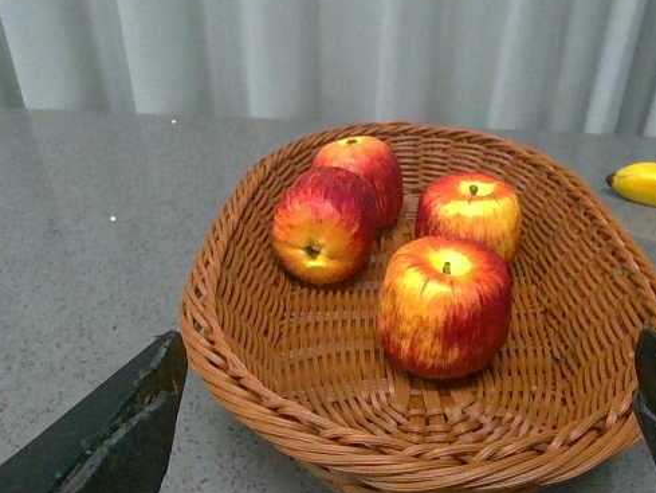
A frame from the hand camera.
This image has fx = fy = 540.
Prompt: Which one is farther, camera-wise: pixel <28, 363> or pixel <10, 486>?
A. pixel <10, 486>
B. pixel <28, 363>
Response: B

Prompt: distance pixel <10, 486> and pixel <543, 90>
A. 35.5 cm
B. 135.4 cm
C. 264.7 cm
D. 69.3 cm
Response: D

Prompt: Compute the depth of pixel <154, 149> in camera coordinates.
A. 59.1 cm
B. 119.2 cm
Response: A

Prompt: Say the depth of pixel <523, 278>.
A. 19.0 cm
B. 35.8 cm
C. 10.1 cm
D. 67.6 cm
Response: B

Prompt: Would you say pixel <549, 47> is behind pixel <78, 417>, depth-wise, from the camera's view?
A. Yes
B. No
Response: A

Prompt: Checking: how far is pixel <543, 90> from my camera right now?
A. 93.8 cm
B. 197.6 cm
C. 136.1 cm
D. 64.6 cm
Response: D

